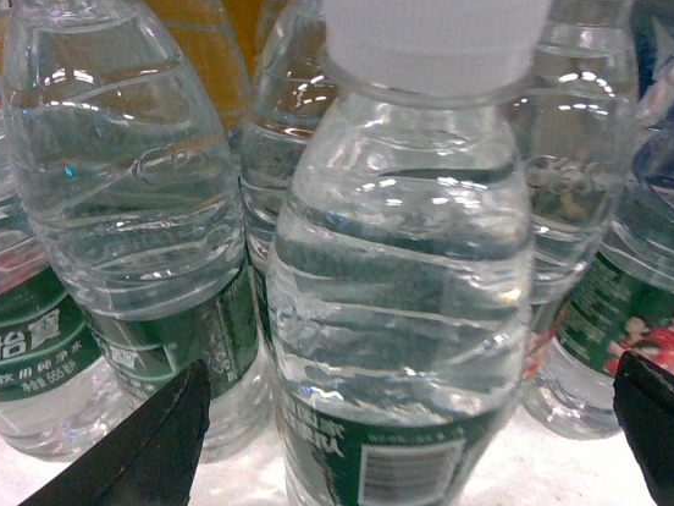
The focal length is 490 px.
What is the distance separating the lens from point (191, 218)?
151 mm

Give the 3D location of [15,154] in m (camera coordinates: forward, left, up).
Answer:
(0.141, 0.089, 0.027)

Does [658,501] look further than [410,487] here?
No

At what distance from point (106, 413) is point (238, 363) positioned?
8.1 cm

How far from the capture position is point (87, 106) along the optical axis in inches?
5.11

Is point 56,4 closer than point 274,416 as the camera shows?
Yes

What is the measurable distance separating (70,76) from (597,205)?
154 millimetres

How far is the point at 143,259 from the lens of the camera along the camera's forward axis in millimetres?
151

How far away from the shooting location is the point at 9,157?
0.470 ft

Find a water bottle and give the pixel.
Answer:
[398,313]

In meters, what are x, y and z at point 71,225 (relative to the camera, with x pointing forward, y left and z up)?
(0.144, 0.076, 0.008)

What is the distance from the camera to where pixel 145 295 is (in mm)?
157

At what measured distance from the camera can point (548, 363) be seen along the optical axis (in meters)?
0.227

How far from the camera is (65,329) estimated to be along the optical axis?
0.194m

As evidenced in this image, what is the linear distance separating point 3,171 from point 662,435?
18.3cm

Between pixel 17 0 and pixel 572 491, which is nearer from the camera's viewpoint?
pixel 17 0

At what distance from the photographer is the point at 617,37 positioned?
0.118 metres

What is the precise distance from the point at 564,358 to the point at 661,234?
8.0 centimetres
